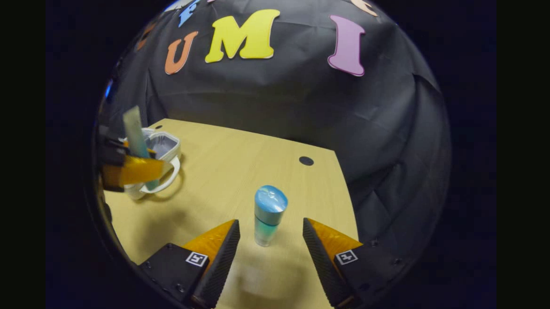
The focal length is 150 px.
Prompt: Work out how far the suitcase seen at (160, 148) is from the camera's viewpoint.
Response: 42.8 centimeters

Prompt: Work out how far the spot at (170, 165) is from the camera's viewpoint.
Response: 36.4 centimeters

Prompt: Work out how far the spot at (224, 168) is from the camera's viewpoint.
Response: 44.9 centimeters

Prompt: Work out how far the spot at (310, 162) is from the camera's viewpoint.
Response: 54.3 centimeters

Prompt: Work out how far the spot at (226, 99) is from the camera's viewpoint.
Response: 63.6 centimeters

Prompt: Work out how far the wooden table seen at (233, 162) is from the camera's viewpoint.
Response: 47.8 centimeters

